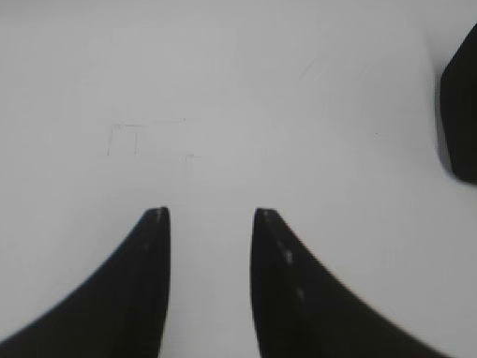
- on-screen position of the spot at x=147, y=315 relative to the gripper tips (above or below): Below.
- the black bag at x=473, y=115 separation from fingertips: 347 mm.
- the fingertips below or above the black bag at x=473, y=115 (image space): Below.
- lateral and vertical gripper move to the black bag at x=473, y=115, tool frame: Right by 220 mm, down by 59 mm.
